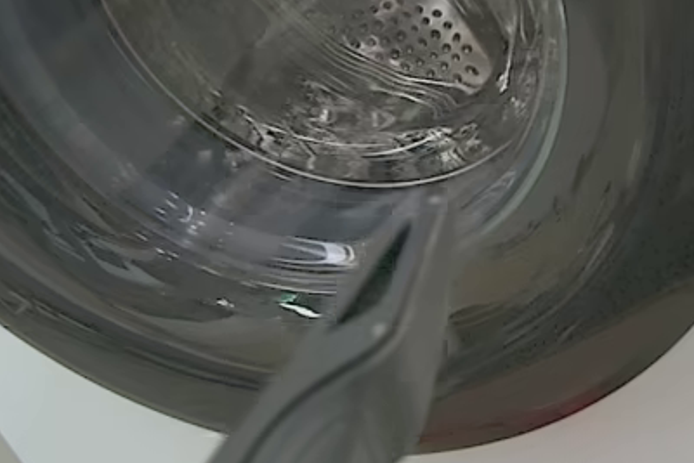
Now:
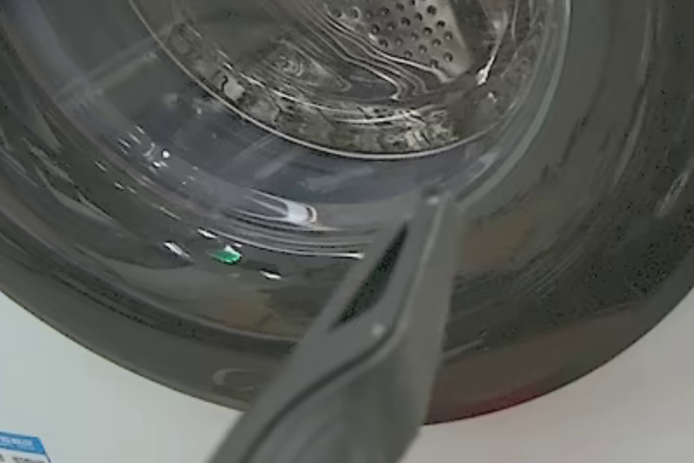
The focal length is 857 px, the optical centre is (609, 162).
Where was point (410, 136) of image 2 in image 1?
[445, 155]
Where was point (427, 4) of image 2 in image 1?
[441, 20]
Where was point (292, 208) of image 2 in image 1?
[330, 249]
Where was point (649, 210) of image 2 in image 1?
[677, 202]
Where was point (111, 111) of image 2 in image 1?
[144, 182]
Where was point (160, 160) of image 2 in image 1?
[197, 221]
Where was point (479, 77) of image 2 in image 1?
[500, 84]
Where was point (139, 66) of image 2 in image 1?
[167, 133]
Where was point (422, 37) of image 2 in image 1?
[442, 54]
